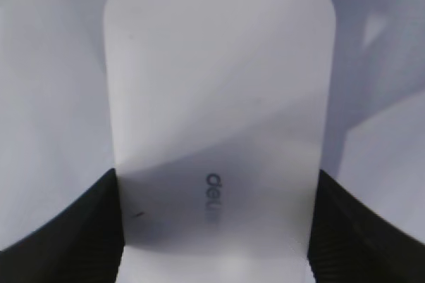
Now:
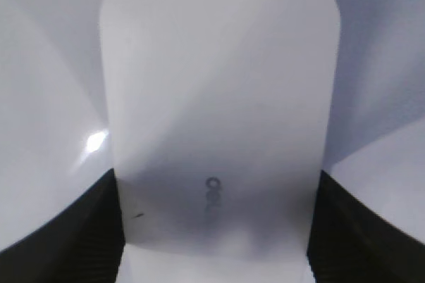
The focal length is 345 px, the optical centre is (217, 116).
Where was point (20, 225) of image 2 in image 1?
[2, 204]
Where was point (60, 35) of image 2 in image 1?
[16, 30]
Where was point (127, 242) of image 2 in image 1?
moved
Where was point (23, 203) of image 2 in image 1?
[2, 184]
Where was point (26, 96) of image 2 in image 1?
out of view
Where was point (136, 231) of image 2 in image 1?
moved
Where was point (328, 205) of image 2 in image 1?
on the gripper
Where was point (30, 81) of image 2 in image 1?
out of view
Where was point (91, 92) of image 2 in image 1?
[47, 80]
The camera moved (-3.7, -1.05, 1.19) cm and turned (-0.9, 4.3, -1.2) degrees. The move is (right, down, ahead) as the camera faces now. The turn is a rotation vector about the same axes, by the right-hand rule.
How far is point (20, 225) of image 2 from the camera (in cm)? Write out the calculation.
In image 1: (2, 204)
Lens distortion: small
With the camera's turn undone = (2, 204) rotated by (0.9, -4.3, 1.2) degrees = (-37, 198)
Parallax in x = -37 − 20 = -57 px
Pixels from centre = -37 − 217 = -254 px
Depth = (focal length × move right − pixels from centre × move ahead) / parallax = (345 × (-3.7) − (-254) × 1.19) / (-57) = (-1276.5 − (-302.26)) / (-57) = -974.24 / (-57) = 17.1 cm
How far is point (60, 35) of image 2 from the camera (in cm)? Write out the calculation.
In image 1: (16, 30)
Lens distortion: small
With the camera's turn undone = (16, 30) rotated by (0.9, -4.3, 1.2) degrees = (-19, 15)
Parallax in x = -19 − 60 = -79 px
Pixels from centre = -19 − 217 = -236 px
Depth = (focal length × move right − pixels from centre × move ahead) / parallax = (345 × (-3.7) − (-236) × 1.19) / (-79) = (-1276.5 − (-280.84)) / (-79) = -995.66 / (-79) = 12.6 cm
